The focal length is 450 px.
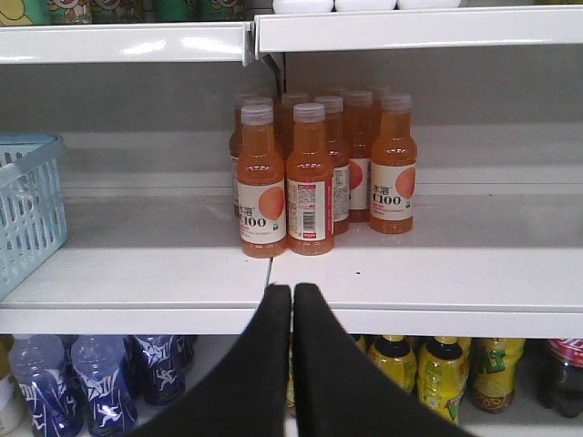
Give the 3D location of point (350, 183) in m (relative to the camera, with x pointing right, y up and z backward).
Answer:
(0.091, 0.032, -0.668)

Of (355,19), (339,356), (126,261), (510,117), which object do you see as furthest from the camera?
(510,117)

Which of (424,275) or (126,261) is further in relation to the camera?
(126,261)

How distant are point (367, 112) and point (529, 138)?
0.311m

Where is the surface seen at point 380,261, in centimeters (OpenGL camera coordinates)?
(11.9, -7.4, -58.6)

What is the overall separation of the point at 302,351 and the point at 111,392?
0.666 meters

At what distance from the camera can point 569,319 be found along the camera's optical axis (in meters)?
0.482

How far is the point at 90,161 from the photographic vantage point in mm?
821

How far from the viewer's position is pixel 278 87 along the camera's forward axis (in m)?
0.755

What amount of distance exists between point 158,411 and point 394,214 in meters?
0.496

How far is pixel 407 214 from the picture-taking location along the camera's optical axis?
0.652m

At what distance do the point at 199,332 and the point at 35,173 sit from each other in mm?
284

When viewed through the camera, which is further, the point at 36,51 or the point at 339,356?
the point at 36,51

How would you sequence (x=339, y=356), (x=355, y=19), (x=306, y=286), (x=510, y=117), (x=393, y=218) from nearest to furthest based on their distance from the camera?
(x=339, y=356) → (x=306, y=286) → (x=355, y=19) → (x=393, y=218) → (x=510, y=117)

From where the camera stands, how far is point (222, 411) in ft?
0.208

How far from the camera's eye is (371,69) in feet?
2.434

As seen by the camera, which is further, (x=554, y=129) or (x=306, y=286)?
(x=554, y=129)

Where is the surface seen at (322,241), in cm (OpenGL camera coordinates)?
(4.5, -4.9, -60.1)

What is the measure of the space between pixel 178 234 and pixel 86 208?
217 millimetres

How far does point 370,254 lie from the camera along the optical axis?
0.605 metres

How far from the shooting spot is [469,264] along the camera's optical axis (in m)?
0.572

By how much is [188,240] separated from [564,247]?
519mm

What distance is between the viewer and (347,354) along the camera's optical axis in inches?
3.23
